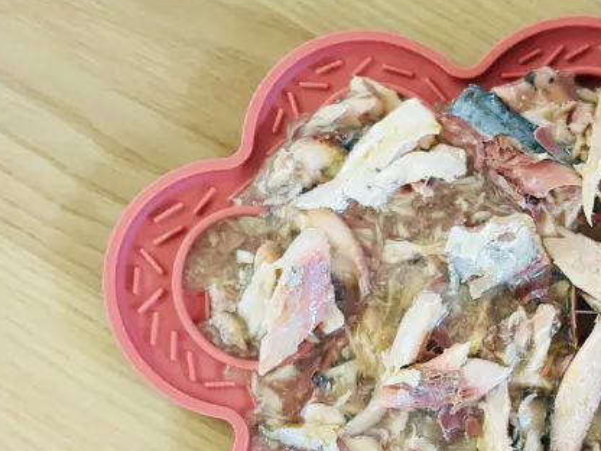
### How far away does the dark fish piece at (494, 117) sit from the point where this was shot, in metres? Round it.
The depth is 0.40 m.

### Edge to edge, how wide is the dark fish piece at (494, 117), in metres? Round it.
That'd be about 0.01 m.

